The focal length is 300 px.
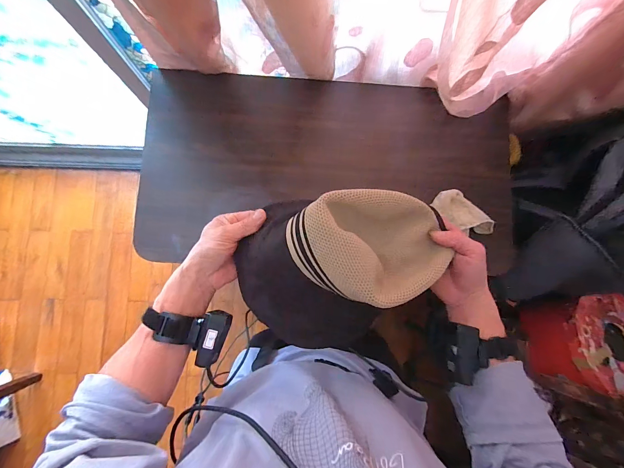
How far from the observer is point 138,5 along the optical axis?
464 millimetres

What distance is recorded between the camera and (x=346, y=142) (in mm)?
685

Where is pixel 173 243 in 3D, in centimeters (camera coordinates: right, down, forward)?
(-29.7, 1.9, 64.4)

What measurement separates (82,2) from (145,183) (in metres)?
0.328

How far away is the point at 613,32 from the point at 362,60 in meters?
0.425

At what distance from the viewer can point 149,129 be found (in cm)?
64.3

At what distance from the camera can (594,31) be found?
0.476 metres

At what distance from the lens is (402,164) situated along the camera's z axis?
2.224ft

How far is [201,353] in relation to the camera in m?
0.393

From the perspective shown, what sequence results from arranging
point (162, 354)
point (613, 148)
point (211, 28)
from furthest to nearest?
1. point (613, 148)
2. point (211, 28)
3. point (162, 354)

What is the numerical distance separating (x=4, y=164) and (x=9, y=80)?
0.688 metres

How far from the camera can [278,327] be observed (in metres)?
0.420

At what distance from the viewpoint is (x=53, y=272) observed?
4.432 feet

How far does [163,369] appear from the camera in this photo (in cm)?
37.3

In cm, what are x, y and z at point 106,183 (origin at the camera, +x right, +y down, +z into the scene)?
(-96.2, -23.8, 140.8)

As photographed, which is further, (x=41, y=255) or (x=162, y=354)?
(x=41, y=255)

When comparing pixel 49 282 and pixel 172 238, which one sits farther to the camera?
pixel 49 282

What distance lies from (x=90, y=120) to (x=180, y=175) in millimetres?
812

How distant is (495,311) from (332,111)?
525 millimetres

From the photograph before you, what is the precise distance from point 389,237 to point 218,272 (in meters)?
0.239

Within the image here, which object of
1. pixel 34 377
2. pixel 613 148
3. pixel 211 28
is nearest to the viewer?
pixel 211 28

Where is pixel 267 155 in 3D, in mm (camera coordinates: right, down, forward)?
(-100, -178, 680)

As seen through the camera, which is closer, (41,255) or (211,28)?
(211,28)
